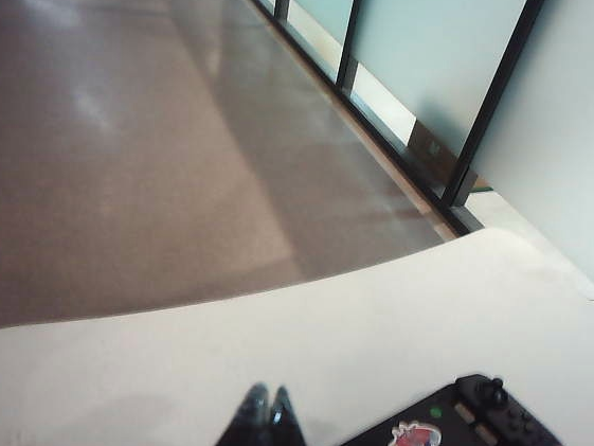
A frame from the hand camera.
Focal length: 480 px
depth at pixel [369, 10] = 7 ft.
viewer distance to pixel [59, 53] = 8 ft.
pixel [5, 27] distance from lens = 8 ft.
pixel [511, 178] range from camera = 5 ft.
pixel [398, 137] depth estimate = 8 ft.
